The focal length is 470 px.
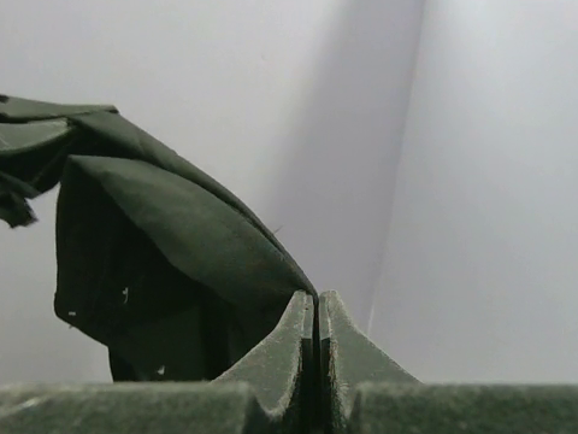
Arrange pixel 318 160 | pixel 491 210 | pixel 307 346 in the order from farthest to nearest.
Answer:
pixel 318 160
pixel 491 210
pixel 307 346

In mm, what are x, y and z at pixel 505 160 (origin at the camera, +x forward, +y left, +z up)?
(697, -326, 85)

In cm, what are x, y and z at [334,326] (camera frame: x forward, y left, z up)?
(10.6, -1.0, -2.5)

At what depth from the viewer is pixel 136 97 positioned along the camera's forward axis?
63.9 cm

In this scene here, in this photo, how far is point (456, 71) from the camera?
0.757 metres

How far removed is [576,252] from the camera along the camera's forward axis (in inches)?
24.14

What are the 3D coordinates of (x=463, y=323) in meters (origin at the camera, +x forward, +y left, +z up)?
(0.801, -0.305, -0.187)

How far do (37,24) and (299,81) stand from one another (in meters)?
0.350

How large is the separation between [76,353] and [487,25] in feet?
2.577

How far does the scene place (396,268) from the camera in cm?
93.4

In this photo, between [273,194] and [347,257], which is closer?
[273,194]

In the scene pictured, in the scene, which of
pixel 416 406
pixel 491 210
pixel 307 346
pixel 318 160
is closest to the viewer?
pixel 416 406

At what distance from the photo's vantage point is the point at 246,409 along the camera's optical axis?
0.036 metres

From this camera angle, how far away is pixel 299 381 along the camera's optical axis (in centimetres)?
7.9

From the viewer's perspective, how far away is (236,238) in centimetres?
17.8

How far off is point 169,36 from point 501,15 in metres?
0.467

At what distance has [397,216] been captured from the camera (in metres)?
0.918

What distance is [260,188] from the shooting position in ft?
2.544

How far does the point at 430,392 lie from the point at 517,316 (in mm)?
767

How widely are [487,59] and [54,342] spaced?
2.500 ft

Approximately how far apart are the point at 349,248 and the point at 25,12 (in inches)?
24.49

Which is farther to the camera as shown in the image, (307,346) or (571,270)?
(571,270)

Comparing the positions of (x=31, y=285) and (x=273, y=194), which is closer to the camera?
(x=31, y=285)
